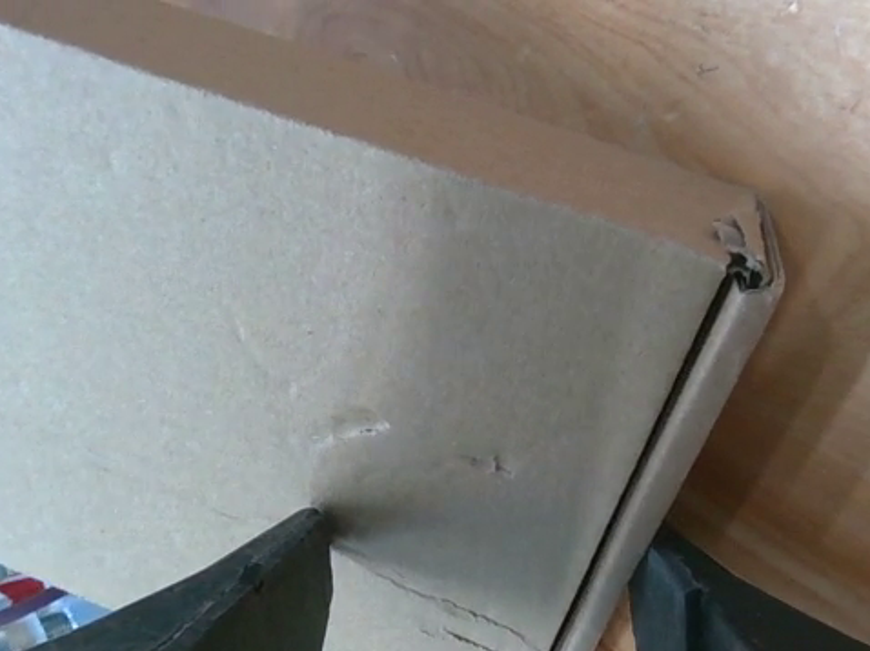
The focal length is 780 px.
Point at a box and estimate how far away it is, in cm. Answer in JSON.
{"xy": [186, 282], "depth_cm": 12.3}
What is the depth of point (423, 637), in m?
0.150
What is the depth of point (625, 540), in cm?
12.6
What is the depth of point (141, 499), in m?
0.150
